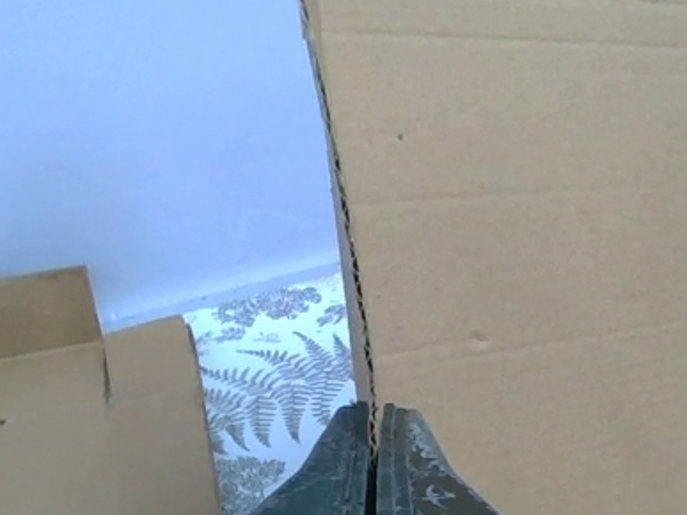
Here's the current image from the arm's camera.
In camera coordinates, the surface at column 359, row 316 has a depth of 17cm.
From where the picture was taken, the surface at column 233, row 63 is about 54cm away.
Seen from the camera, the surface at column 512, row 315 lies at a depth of 18cm.
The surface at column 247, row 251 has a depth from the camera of 61cm.
